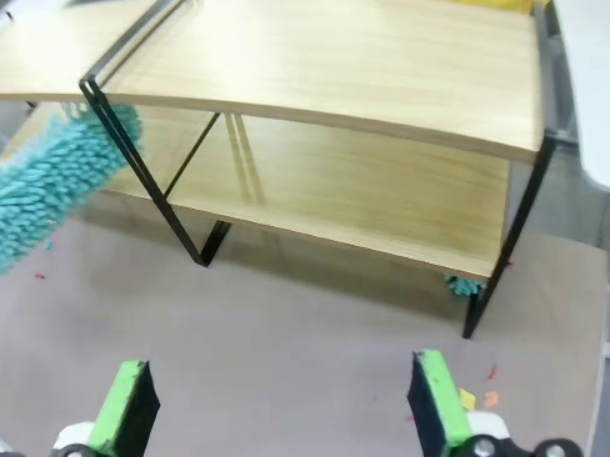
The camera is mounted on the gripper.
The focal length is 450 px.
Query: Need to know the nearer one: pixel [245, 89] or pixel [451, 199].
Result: Pixel [245, 89].
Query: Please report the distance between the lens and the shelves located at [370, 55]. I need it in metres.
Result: Roughly 0.367 m.
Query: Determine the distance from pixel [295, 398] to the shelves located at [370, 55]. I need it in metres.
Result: Roughly 0.411 m.
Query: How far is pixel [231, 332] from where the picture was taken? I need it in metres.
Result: Roughly 0.611 m.
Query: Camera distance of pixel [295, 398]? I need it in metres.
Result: Roughly 0.546 m.
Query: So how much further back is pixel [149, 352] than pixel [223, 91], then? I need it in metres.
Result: Roughly 0.241 m.
